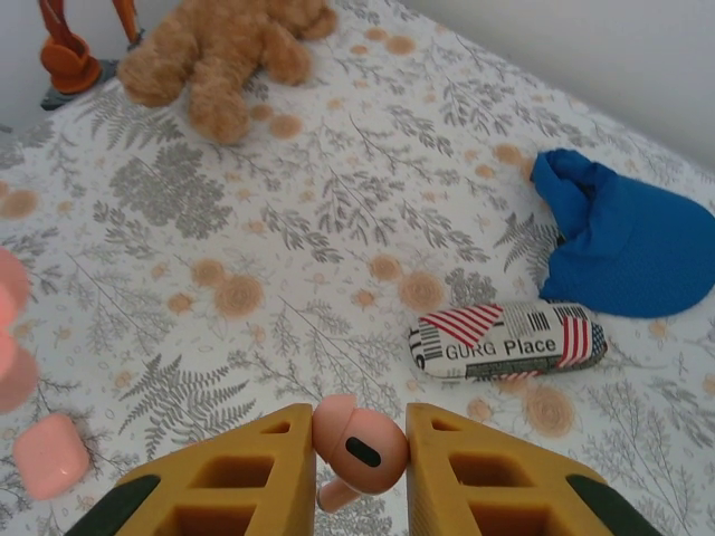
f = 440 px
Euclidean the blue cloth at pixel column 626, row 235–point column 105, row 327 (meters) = 0.481
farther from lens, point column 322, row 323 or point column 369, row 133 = point column 369, row 133
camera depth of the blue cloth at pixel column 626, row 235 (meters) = 0.386
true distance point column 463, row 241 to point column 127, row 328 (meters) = 0.331
